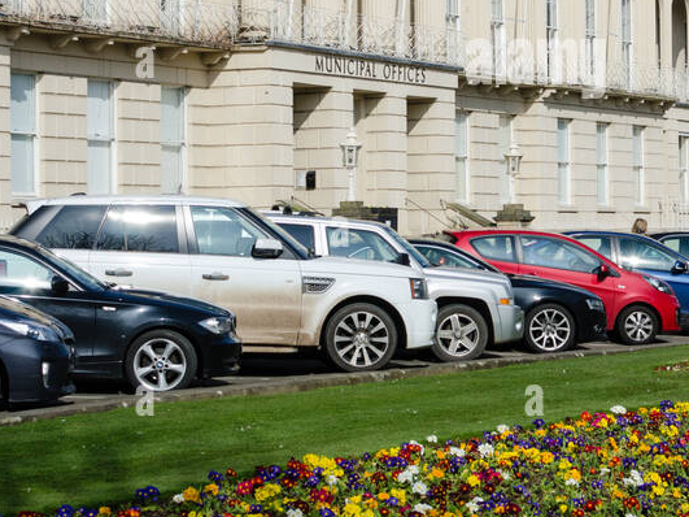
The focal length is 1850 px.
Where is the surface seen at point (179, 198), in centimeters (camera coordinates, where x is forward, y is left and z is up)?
(2221, 194, 72)

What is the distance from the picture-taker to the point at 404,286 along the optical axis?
2244cm

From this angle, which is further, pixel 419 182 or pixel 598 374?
pixel 419 182

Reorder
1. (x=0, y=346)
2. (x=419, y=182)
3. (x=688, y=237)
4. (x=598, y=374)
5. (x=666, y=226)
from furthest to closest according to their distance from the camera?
1. (x=666, y=226)
2. (x=419, y=182)
3. (x=688, y=237)
4. (x=598, y=374)
5. (x=0, y=346)

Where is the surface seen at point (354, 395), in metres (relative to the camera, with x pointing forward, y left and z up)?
(18.83, -0.11, -1.37)

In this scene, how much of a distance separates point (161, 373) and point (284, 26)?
80.8 feet

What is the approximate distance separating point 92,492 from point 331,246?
11.6m

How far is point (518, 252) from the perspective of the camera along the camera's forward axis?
92.8 feet

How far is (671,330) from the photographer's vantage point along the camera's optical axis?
2916 centimetres

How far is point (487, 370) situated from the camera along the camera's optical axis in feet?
70.5

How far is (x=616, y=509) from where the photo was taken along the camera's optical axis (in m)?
10.8

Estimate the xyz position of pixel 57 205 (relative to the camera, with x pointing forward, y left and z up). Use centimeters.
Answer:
(2219, 334, 63)

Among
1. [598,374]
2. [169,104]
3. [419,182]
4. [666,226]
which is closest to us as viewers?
[598,374]

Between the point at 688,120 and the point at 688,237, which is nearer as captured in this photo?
the point at 688,237

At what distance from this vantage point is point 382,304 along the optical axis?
22.2m

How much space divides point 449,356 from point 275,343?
2.76 m

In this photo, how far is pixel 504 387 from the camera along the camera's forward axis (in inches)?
743

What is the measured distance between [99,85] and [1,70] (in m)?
3.75

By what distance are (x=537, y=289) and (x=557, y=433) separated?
1213 centimetres

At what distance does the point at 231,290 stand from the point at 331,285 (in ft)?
3.82

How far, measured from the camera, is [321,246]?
2352cm

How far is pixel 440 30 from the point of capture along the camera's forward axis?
1946 inches

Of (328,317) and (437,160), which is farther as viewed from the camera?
(437,160)
